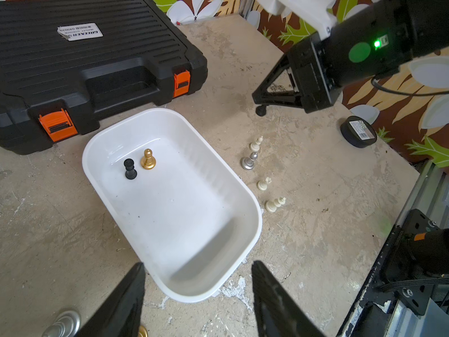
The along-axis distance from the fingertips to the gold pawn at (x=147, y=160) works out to 22.4 cm.
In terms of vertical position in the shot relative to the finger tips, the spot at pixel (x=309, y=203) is further up.
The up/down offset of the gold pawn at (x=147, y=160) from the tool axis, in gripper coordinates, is 4.9 cm down.
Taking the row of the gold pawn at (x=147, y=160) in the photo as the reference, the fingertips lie below it.
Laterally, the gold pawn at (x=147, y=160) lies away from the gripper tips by 8.9 cm left.
